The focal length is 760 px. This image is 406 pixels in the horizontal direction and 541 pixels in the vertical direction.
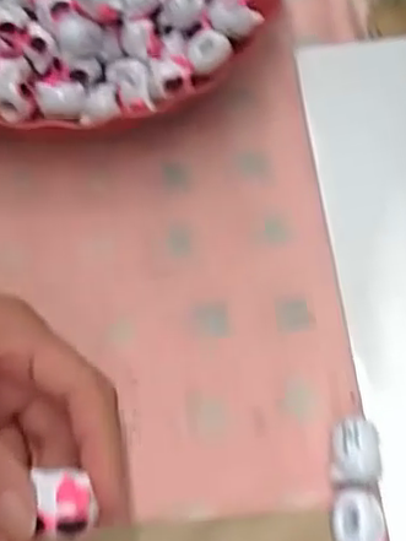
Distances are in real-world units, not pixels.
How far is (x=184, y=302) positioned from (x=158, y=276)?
0.060 ft

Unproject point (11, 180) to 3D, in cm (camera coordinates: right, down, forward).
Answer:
(-10.1, -4.7, 40.0)

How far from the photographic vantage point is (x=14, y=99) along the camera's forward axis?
1.282 feet

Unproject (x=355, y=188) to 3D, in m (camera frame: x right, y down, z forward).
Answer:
(0.083, -0.045, 0.412)

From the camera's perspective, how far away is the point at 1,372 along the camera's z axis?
31.1 centimetres

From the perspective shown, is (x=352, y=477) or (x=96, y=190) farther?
(x=96, y=190)

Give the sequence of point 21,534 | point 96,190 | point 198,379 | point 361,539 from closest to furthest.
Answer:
1. point 21,534
2. point 361,539
3. point 198,379
4. point 96,190

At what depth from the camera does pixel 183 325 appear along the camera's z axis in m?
0.372

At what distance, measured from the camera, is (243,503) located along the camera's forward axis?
33.8cm

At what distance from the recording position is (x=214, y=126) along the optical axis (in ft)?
1.360

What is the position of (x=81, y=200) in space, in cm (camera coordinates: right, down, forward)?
(-6.3, -3.7, 39.5)

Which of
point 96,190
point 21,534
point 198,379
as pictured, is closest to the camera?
point 21,534

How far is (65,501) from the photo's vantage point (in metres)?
0.289

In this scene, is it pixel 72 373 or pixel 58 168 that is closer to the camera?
pixel 72 373

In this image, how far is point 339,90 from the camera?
1.387 ft

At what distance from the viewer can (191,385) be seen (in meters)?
0.359

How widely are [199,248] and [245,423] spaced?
89 millimetres

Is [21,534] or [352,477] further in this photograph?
[352,477]

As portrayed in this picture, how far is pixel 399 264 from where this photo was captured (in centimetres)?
39.4

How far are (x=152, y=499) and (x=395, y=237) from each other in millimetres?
177

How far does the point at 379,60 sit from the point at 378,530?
24.3cm

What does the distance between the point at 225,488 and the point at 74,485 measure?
0.077 m
